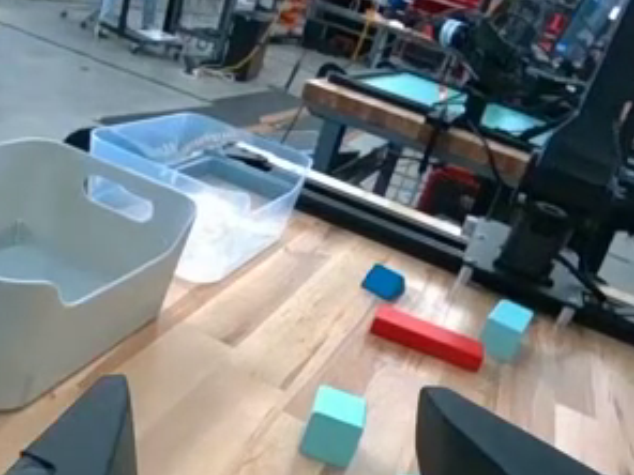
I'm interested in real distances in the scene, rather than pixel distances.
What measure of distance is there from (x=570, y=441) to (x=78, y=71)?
441.7 cm

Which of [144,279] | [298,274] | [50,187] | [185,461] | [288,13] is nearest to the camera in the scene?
[185,461]

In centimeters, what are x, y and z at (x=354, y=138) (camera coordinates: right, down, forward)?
(10.8, -29.6, 214.5)

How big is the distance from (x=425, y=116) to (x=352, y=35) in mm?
2725

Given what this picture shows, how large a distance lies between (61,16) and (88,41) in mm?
490

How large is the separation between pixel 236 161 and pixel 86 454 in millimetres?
685

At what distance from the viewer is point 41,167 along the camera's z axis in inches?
19.03

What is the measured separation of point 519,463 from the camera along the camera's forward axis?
7.4 cm

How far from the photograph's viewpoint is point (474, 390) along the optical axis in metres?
0.51

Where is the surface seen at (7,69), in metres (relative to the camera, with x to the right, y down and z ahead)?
(-1.810, -0.979, 4.019)

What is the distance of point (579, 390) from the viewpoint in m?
0.57

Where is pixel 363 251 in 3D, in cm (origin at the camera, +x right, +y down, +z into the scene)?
(4.6, 1.6, 72.2)

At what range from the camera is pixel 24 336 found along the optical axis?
0.31m

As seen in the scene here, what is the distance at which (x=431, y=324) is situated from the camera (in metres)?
0.56

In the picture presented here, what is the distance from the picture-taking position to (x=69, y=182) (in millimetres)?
486

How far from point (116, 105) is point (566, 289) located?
3.68 meters

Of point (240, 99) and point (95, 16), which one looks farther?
point (95, 16)

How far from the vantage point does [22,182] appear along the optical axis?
1.571 ft

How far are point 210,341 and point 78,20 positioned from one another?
5.18 m

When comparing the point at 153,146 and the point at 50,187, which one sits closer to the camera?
the point at 50,187

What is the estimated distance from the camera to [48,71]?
420.2 centimetres

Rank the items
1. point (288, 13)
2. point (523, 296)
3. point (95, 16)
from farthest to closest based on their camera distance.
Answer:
point (95, 16), point (288, 13), point (523, 296)

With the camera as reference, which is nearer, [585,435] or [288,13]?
[585,435]
